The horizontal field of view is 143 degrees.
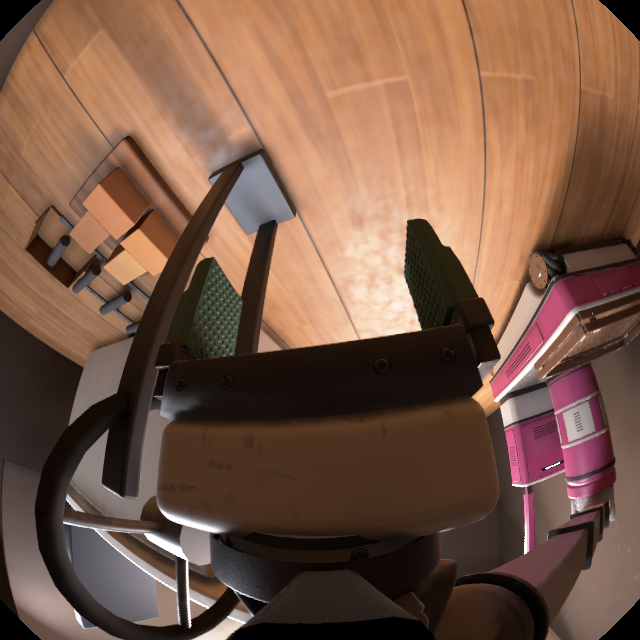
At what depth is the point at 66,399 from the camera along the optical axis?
1168 millimetres

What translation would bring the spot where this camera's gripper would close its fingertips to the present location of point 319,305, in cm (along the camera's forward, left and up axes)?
(66.2, -0.2, 1.6)

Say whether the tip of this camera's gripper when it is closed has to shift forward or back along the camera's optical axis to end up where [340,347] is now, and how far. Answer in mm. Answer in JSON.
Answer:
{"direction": "back", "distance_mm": 60}

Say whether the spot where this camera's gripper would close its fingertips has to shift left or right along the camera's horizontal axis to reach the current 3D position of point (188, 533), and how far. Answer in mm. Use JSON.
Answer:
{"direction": "left", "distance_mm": 103}

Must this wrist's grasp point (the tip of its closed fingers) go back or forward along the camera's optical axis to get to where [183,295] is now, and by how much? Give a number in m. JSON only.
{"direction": "back", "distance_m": 0.022}

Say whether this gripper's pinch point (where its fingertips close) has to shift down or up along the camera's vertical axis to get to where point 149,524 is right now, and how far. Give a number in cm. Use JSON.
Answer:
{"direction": "down", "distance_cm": 19.5}

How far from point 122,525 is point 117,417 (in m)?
0.087

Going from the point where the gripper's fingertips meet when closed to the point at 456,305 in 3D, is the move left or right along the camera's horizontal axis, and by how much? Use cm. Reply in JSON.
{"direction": "right", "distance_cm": 4.8}

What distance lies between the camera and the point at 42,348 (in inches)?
41.41

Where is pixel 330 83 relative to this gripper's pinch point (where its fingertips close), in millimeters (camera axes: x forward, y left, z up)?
(160, -20, 354)

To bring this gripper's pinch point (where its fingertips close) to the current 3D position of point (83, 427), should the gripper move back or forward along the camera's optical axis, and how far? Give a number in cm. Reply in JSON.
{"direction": "back", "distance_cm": 2.0}

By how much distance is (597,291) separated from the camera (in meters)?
0.379

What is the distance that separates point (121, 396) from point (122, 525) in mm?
104

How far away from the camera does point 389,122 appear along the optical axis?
344 mm

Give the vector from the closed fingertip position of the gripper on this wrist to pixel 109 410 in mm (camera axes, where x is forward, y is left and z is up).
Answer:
(4, 148, -94)

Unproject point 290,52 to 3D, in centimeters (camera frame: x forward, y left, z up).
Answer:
(23.9, 4.6, 41.5)

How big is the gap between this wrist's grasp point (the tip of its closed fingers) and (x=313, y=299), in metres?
0.638

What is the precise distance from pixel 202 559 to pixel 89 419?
15.0cm

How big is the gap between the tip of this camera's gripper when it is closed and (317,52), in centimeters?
40.2

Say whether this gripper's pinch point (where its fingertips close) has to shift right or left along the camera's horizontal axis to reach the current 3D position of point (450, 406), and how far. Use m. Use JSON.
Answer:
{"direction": "right", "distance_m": 0.035}
